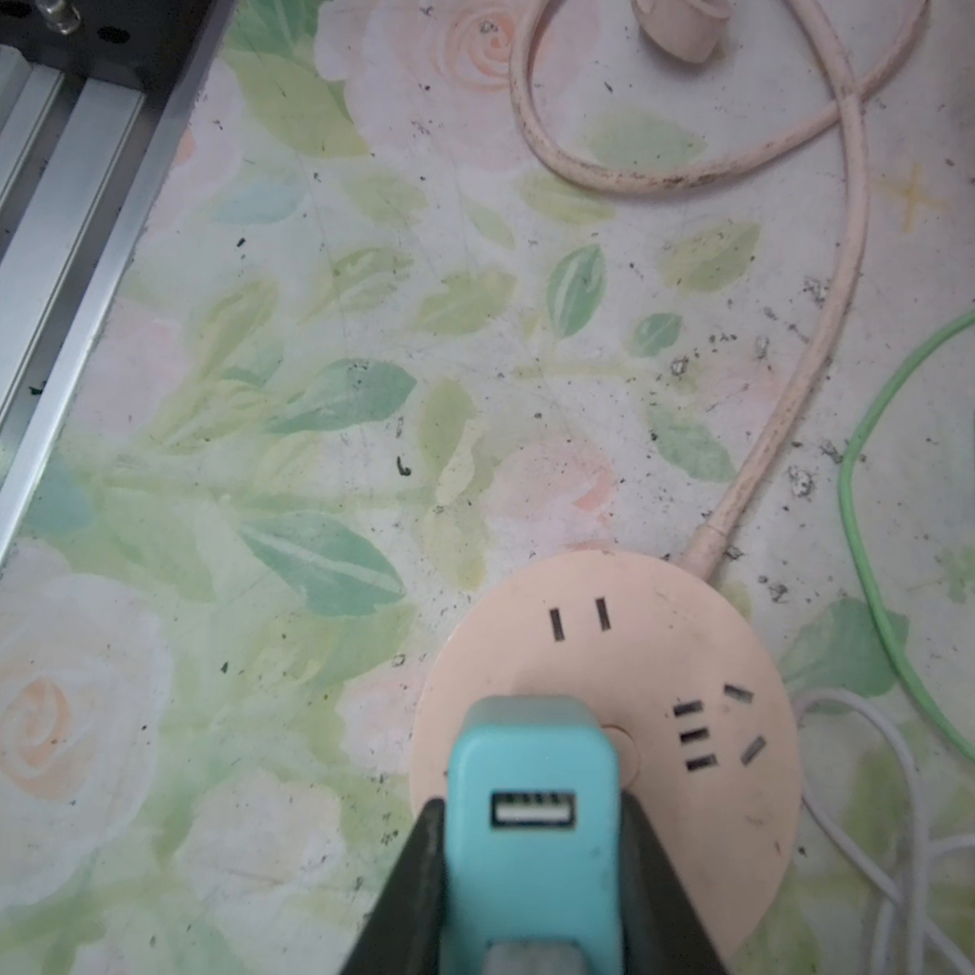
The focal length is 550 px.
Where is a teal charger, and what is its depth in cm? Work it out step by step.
Location: (533, 807)
Endpoints: (444, 836), (618, 836)
Span in the image = 618 - 444 = 174 px
Real span ≈ 2.4 cm
Depth = focal length · real span / span in the image = 550 · 2.4 / 174 = 7.6 cm
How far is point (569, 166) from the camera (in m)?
0.207
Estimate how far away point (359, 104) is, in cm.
20.6
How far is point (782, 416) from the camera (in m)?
0.193
